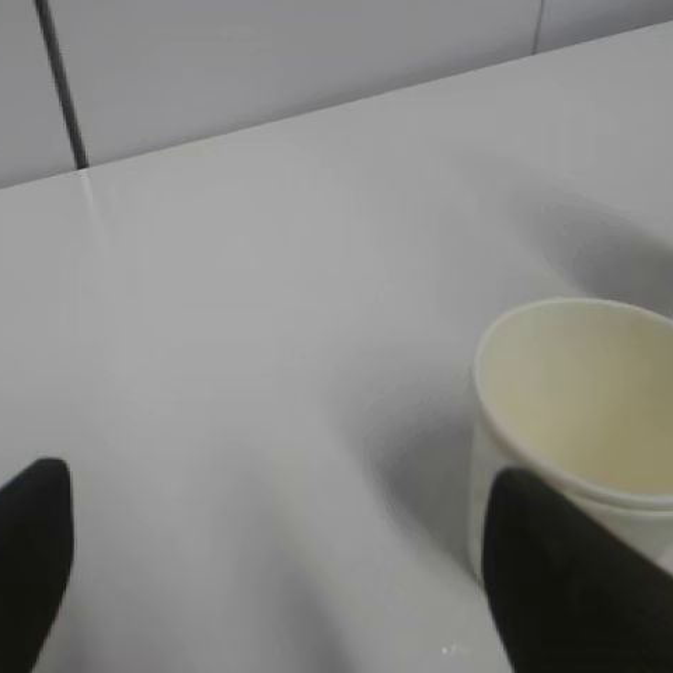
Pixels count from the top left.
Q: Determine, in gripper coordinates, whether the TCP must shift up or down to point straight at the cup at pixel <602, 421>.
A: Down.
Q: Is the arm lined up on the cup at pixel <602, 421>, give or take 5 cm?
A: No.
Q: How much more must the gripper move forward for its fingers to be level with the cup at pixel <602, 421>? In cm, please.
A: About 8.6 cm.
